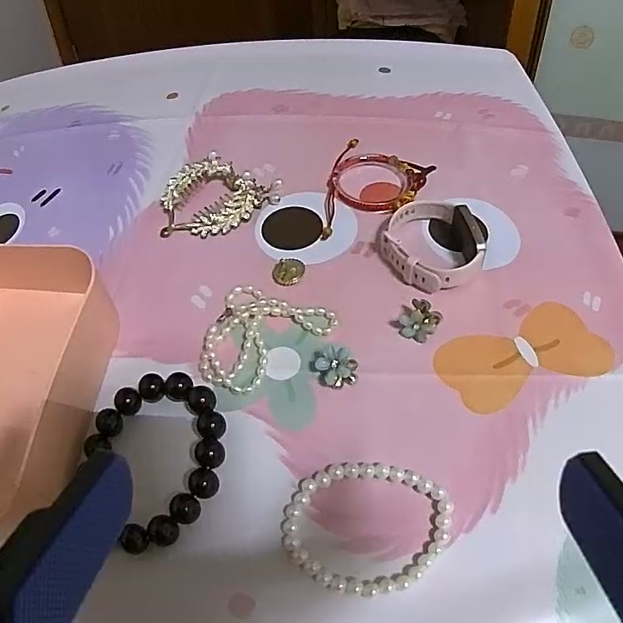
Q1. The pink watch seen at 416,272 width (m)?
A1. 0.067 m

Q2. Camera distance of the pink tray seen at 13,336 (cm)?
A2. 28.1 cm

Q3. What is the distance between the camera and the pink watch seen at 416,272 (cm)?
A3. 30.2 cm

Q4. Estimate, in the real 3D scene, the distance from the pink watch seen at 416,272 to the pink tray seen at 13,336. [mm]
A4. 263 mm

